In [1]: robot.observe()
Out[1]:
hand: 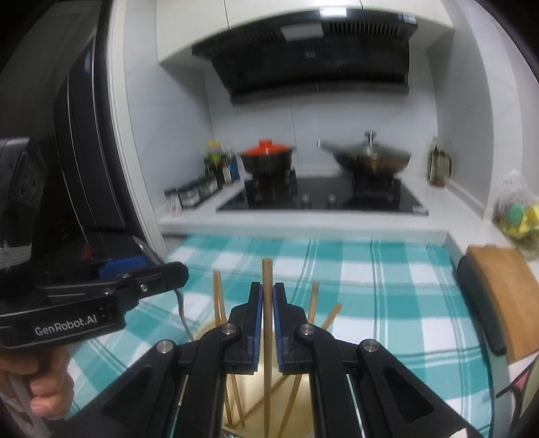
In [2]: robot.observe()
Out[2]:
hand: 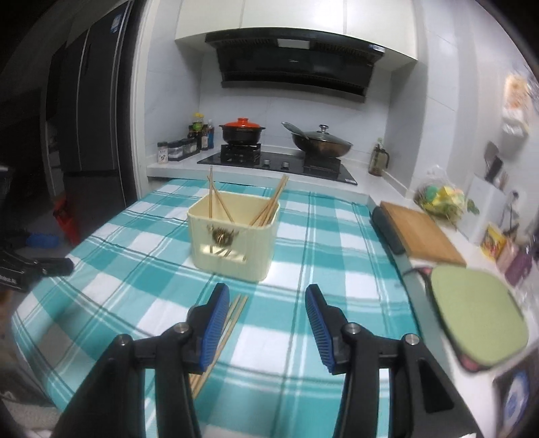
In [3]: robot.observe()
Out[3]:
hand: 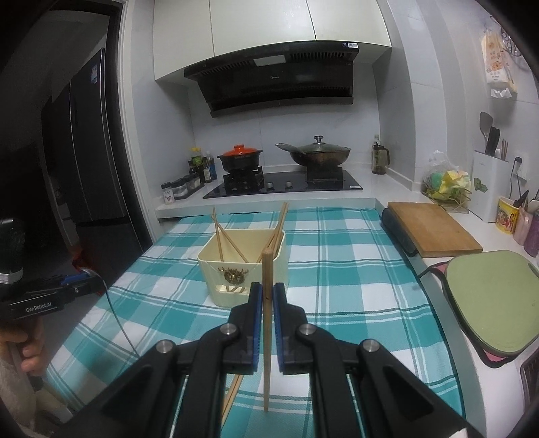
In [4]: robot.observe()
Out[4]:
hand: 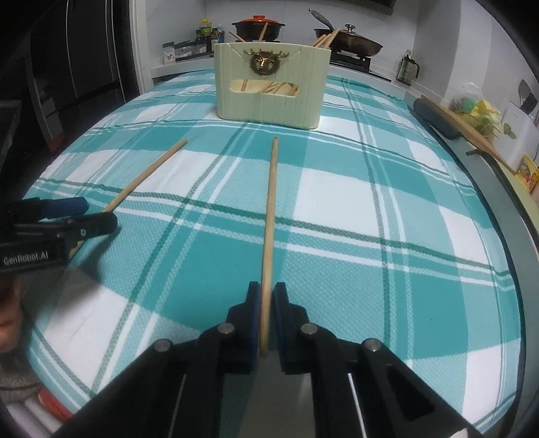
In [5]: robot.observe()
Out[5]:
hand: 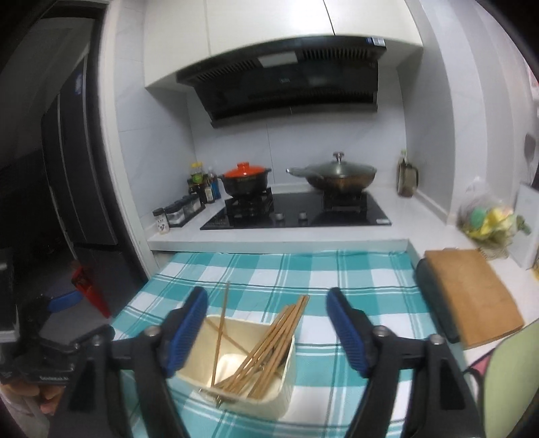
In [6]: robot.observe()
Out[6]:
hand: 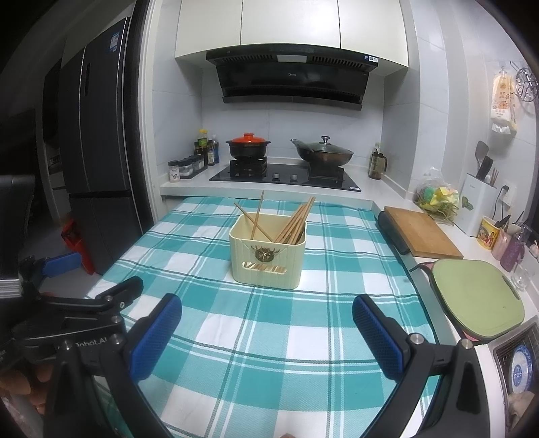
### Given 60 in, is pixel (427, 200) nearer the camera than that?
Yep.

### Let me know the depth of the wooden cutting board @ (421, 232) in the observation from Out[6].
About 21.0 in.

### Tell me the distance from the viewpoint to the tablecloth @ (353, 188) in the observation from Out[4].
The camera is 7.5 in from the tablecloth @ (353, 188) in the observation from Out[4].

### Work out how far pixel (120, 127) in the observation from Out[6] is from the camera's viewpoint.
It's 29.0 in away.

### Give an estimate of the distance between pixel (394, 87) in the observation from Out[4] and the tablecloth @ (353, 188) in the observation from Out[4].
approx 26.2 in

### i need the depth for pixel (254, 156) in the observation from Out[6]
42.2 in, roughly.

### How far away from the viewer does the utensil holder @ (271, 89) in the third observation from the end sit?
9.3 in.

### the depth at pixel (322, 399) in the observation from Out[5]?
10.0 in from the camera.

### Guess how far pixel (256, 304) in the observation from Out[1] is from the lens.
It's roughly 4.3 in from the lens.

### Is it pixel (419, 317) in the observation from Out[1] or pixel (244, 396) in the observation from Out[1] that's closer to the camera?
Should be pixel (244, 396) in the observation from Out[1].

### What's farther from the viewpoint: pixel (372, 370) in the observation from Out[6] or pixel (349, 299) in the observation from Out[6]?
Pixel (349, 299) in the observation from Out[6].

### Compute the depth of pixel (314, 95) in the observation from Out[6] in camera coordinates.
Approximately 40.2 in.

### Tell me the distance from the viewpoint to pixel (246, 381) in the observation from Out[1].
About 10.3 in from the camera.

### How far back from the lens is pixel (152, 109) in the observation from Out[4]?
It's about 13.3 in away.

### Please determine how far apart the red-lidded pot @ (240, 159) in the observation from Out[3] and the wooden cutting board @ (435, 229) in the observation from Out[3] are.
Estimated: 35.4 in.

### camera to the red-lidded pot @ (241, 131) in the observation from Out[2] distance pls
Its depth is about 37.0 in.

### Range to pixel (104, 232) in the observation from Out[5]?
Around 32.5 in.

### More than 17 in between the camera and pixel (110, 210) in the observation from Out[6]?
Yep.

